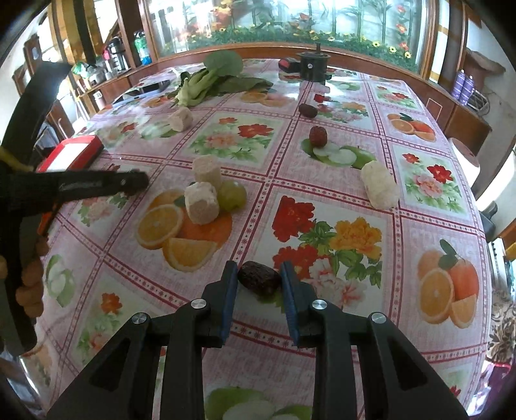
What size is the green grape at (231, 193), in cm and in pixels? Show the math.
Real size ≈ 2.3 cm
Opposite edges: (230, 211), (233, 181)
Apparent size = √((233 − 230)² + (211 − 181)²) = 30 px
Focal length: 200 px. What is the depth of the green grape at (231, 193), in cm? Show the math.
Depth = focal length × real size ÷ apparent size = 200 × 2.3 ÷ 30 = 15.3 cm
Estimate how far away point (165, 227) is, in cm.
15.8
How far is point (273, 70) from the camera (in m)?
0.382
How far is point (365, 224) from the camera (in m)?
0.145
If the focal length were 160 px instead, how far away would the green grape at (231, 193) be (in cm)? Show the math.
Depth = focal length × real size ÷ apparent size = 160 × 2.3 ÷ 30 = 12.3 cm
